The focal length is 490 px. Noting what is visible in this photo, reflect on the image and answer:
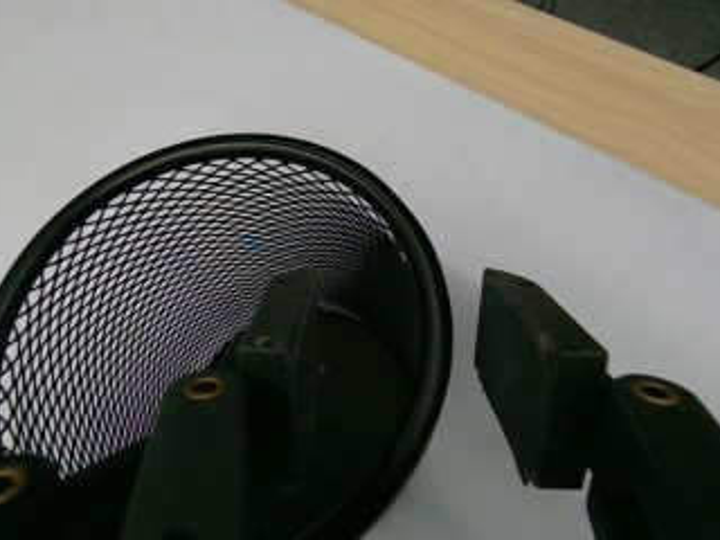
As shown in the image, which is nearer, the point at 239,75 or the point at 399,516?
the point at 399,516

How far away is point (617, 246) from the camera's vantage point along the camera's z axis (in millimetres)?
198

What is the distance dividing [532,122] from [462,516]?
173 mm

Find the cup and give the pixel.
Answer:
(154, 280)

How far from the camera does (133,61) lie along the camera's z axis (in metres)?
0.274

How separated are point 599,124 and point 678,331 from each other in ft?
0.404

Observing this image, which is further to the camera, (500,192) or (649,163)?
(649,163)

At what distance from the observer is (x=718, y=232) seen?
0.197 metres

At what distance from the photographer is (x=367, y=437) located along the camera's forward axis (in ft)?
0.565

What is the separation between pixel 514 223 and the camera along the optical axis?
20.7 centimetres

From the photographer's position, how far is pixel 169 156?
119 mm

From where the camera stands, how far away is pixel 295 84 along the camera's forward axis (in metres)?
0.255

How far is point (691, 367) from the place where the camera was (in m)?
0.175

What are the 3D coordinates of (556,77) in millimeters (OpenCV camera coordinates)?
(109, -106, 271)

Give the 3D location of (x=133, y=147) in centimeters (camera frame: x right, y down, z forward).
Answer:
(-11.5, -6.2, 24.4)

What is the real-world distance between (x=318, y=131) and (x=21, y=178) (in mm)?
152

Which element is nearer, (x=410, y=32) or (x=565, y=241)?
(x=565, y=241)

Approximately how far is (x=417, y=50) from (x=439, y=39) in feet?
0.051
